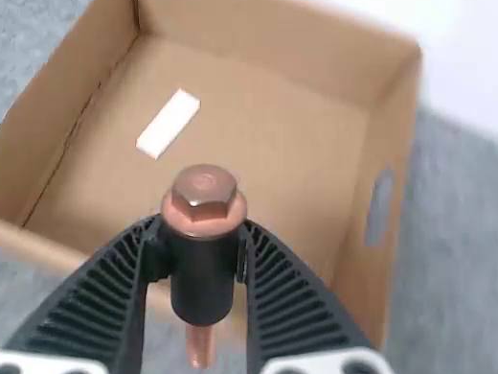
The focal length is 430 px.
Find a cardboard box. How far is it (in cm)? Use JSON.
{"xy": [305, 87], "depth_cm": 32.0}
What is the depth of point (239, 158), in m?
0.29
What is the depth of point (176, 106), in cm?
30.0
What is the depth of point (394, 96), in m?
0.28
